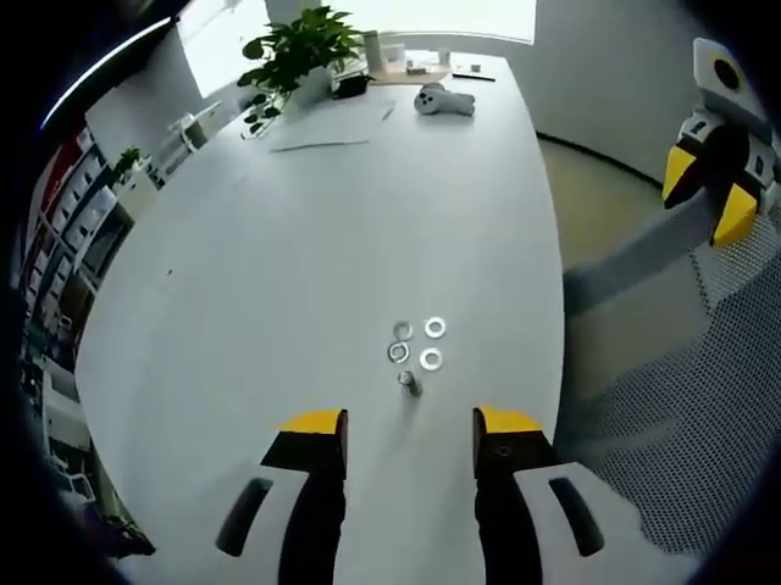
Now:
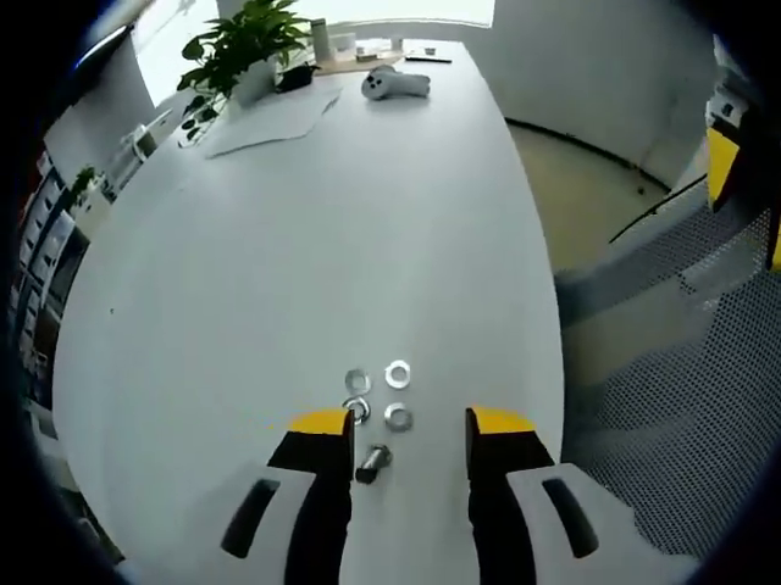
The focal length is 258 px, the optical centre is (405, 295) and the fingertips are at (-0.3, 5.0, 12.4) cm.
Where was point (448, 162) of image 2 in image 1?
[487, 176]
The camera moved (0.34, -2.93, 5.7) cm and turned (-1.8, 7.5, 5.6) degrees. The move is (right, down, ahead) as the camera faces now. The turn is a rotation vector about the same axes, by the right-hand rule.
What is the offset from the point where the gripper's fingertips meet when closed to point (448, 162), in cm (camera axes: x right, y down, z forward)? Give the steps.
Match in image 1: (487, 176)
Lens distortion: too large to triangulate
Depth ≈ 27.7 cm
Right of the camera ≈ 5.1 cm
Down from the camera ≈ -15.9 cm
From the fingertips = (right, down, depth) − fingertips = (5.1, -15.9, 27.7) − (-0.3, 5.0, 12.4) = (5.4, -20.9, 15.3) cm
Would closing now pinch that exact spot? no
